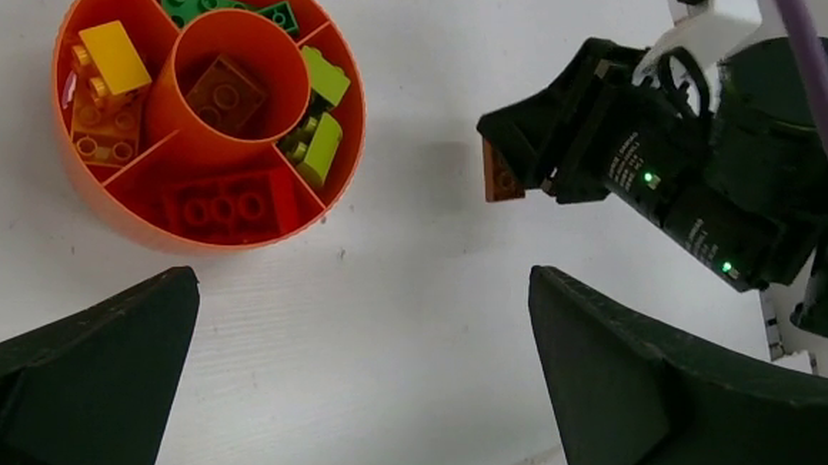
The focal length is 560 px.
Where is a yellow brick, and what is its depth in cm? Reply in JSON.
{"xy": [112, 52], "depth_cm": 24.9}
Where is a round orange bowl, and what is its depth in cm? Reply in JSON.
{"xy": [174, 159], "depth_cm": 26.9}
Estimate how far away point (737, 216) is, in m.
0.266
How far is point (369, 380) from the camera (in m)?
0.387
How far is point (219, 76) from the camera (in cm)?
28.4
